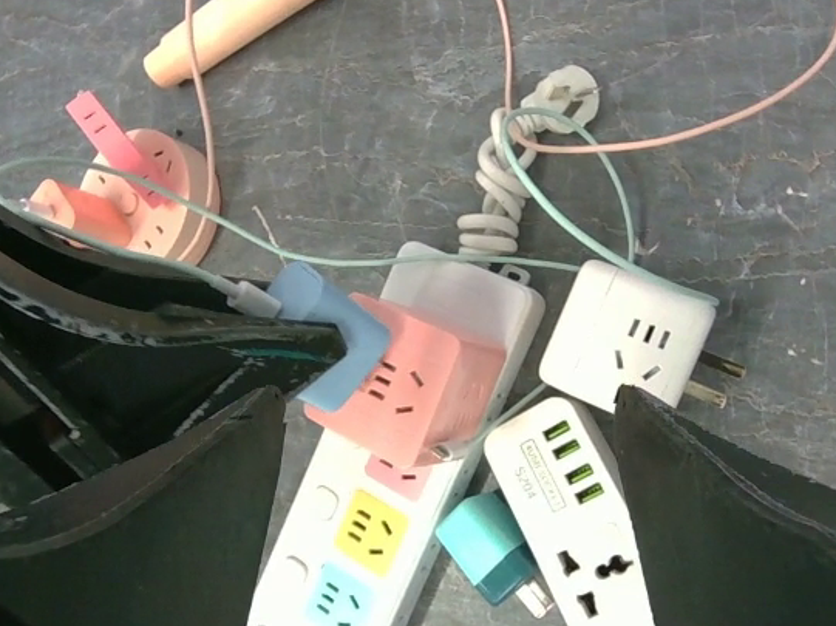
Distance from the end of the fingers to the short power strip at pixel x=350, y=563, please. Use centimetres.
22.4
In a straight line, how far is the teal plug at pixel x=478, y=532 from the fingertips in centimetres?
17.5
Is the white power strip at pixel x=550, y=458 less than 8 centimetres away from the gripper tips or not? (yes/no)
No
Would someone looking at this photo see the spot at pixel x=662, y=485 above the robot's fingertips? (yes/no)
No
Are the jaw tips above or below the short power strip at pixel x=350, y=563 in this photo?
Above
